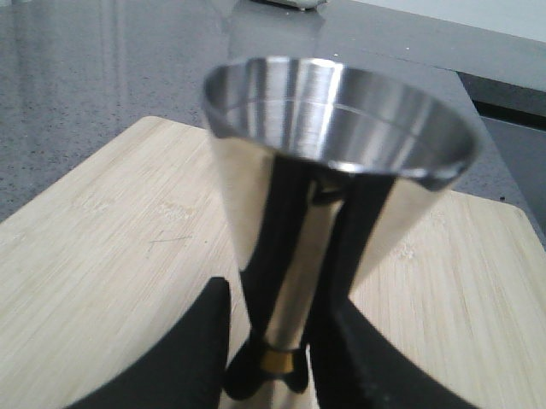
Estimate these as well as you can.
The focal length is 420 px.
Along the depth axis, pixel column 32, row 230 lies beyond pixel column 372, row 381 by 13.1 centimeters.
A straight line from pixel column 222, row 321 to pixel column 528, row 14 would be 136.1 centimeters long.
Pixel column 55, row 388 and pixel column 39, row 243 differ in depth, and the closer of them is pixel column 55, row 388.
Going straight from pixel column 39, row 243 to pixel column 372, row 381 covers 17.6 centimeters.
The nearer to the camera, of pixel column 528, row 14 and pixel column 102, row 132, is pixel column 102, row 132.
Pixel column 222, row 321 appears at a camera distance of 9.6 centimeters.
